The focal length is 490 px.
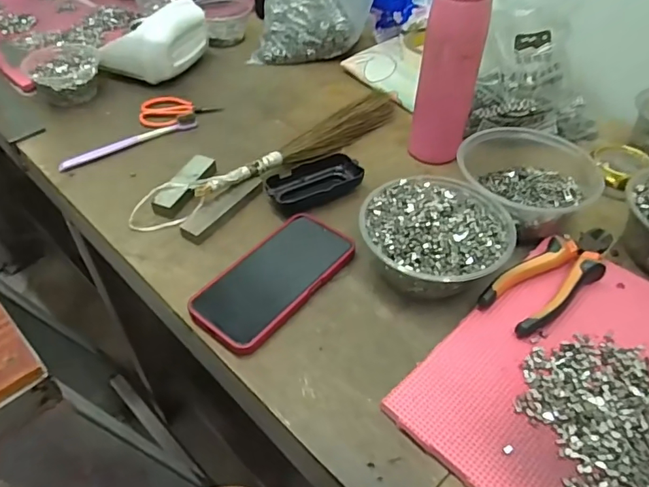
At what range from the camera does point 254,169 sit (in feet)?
1.852

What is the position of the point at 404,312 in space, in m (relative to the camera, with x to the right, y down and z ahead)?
(0.073, 0.064, 0.461)

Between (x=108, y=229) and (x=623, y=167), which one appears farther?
(x=623, y=167)

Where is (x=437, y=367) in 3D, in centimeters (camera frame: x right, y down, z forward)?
(9.0, 10.0, 40.3)

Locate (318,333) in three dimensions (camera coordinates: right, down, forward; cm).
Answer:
(-0.6, 8.1, 44.0)

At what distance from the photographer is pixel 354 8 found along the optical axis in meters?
0.755

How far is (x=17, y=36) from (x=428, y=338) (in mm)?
850

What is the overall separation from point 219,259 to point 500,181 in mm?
325

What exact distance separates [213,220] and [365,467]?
284 mm

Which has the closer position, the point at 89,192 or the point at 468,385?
the point at 468,385

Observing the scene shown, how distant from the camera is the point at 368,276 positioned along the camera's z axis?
486 millimetres

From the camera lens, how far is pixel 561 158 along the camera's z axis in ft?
1.826

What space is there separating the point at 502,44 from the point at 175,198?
41.7 cm

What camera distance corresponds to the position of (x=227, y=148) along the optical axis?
64.0 cm

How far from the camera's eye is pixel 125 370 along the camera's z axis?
1.007 m

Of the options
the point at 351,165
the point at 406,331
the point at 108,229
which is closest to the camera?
the point at 406,331

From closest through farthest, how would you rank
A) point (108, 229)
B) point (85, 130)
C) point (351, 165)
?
point (108, 229) < point (351, 165) < point (85, 130)

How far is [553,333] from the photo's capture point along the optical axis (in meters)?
0.428

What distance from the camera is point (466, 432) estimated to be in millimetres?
368

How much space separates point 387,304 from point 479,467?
15.9cm

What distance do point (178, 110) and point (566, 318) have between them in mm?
540

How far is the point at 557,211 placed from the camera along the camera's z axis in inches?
19.47

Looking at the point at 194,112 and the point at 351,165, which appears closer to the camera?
the point at 351,165
